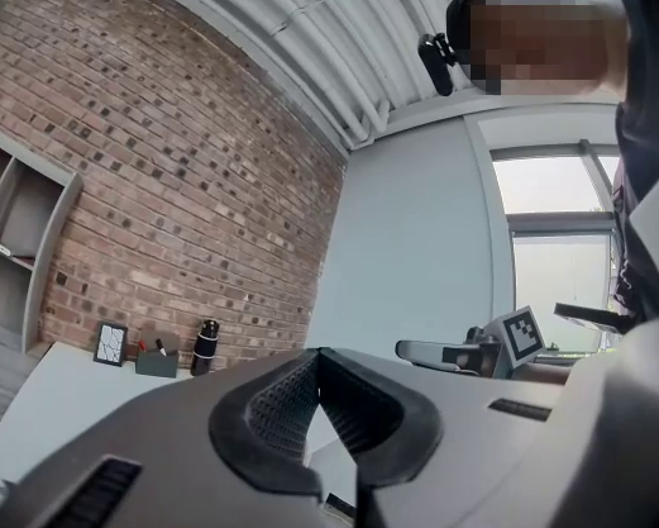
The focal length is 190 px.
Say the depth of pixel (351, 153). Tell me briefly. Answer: The depth of pixel (351, 153) is 170.5 centimetres.
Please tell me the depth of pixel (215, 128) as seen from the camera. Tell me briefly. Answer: In this image, the depth of pixel (215, 128) is roughly 72.8 centimetres.
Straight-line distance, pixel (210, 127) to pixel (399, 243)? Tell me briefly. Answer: distance from pixel (210, 127) to pixel (399, 243) is roughly 122.0 centimetres
